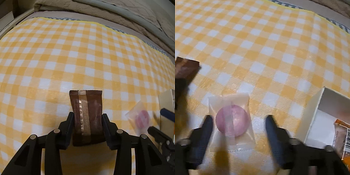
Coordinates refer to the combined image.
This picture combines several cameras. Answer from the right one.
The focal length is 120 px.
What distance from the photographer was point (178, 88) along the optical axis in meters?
0.14

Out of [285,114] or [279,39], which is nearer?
[285,114]

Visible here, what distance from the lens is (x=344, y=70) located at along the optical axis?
19.1 centimetres

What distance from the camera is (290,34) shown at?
8.61 inches

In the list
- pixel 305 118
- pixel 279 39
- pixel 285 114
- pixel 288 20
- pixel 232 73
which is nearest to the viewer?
pixel 305 118

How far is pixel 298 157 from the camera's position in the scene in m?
0.07

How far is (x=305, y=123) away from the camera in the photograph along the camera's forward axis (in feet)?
0.41

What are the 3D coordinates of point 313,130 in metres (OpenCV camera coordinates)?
(0.069, 0.055, 0.146)

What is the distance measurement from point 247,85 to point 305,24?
0.605 ft

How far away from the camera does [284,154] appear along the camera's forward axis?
77 millimetres

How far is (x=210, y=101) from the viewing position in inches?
6.13

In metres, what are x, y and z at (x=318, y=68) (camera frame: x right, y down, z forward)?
(0.093, -0.029, 0.186)

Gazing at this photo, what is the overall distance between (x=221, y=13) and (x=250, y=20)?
77 millimetres

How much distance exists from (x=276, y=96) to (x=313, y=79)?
0.07m

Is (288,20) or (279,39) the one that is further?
(288,20)

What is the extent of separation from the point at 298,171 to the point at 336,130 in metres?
0.12

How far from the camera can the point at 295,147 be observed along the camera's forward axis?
0.08 meters

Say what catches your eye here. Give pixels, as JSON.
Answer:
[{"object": "clear wrapper", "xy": [232, 121]}, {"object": "orange wrapped snack", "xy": [348, 140]}]
